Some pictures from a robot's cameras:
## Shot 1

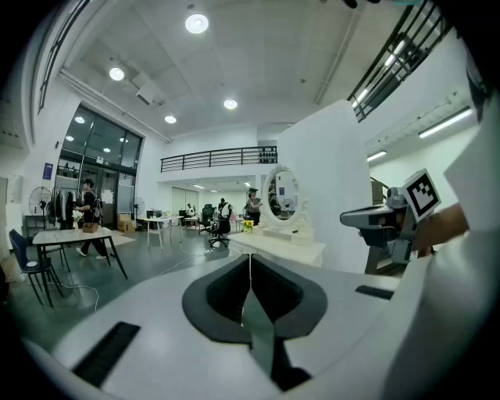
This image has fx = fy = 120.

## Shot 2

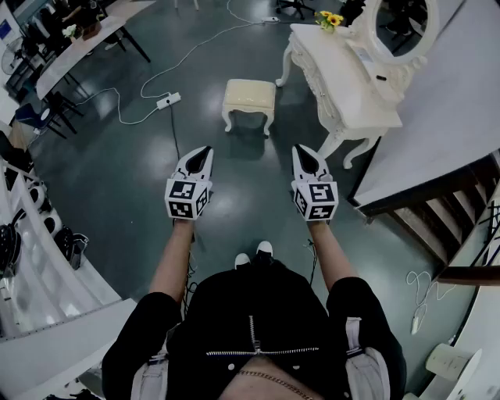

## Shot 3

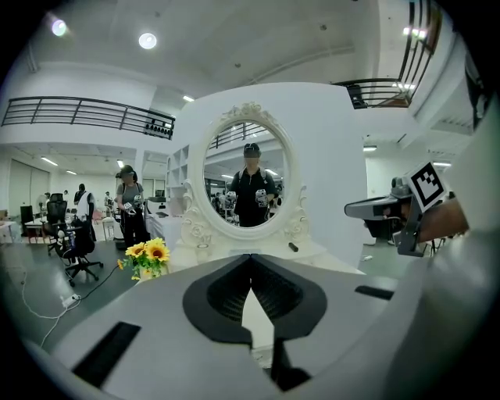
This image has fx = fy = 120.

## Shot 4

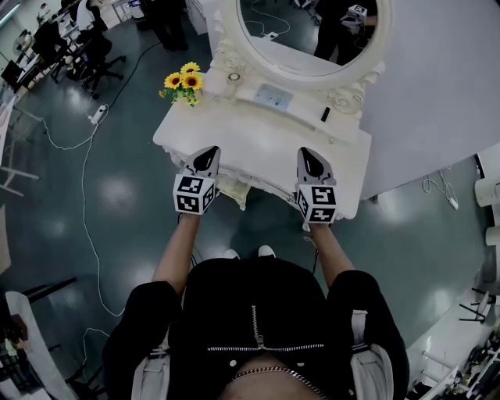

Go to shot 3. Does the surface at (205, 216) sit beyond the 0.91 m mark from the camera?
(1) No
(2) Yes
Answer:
(1)
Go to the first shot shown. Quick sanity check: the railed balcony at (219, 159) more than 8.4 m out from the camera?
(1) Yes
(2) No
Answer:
(2)
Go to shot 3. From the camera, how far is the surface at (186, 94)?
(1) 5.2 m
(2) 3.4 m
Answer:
(2)
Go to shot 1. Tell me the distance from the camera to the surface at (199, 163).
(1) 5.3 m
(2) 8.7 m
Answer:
(1)
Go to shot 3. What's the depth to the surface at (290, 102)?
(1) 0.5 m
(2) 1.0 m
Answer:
(2)
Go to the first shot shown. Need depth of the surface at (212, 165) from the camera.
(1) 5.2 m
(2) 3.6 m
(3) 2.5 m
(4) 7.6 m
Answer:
(1)
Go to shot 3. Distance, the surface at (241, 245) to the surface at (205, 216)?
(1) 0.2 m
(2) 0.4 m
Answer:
(1)
